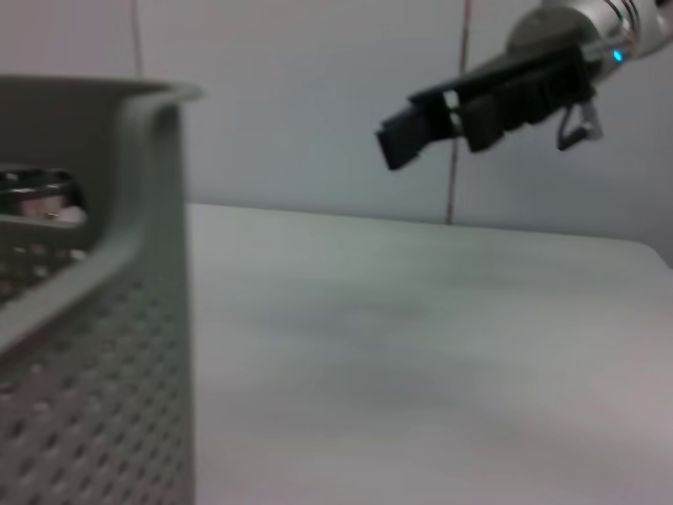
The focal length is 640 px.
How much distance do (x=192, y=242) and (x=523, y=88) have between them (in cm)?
43.5

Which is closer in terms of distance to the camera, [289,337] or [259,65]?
[289,337]

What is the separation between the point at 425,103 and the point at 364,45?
1.394 ft

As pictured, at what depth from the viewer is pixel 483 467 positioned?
341mm

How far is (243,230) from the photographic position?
0.720 m

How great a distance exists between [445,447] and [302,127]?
19.79 inches

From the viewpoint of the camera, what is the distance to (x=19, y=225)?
28.5 cm

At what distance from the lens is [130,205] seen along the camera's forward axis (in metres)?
0.174

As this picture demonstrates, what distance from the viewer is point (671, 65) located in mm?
678

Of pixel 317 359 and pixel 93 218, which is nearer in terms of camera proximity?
pixel 93 218

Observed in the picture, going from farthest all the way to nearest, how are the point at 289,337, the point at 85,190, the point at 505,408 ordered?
the point at 289,337, the point at 505,408, the point at 85,190

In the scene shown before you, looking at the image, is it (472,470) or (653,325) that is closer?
(472,470)

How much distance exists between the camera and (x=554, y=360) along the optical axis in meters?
0.454

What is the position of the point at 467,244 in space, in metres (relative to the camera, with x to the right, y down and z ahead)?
(0.148, -0.013, 0.693)

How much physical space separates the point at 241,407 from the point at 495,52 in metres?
0.506

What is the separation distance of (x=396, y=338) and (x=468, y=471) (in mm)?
152

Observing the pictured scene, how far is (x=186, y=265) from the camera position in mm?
232

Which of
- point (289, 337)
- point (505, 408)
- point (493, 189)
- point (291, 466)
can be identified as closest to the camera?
point (291, 466)

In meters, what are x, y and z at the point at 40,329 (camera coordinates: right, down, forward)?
(-0.060, 0.015, 0.133)

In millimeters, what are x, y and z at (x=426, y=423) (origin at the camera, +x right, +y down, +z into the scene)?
(56, 98, 376)

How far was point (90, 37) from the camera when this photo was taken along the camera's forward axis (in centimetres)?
77.3

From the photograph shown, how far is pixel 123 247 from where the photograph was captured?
16.8 centimetres

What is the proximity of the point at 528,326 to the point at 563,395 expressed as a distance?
9.9cm
